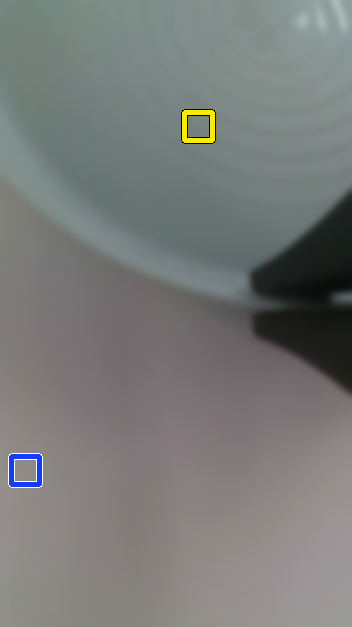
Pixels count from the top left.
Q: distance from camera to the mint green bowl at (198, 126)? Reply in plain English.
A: It's roughly 12.9 centimetres from the lens.
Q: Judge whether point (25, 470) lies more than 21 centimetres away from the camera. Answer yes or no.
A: No.
